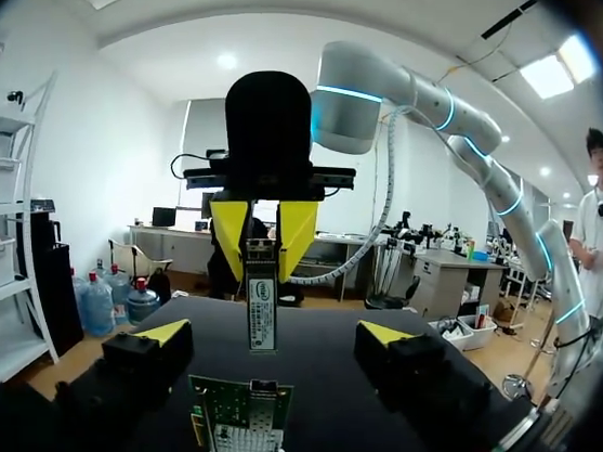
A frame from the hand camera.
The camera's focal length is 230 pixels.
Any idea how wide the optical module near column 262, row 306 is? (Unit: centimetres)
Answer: 1.4 centimetres
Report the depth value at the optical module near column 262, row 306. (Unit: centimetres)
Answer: 9.9 centimetres
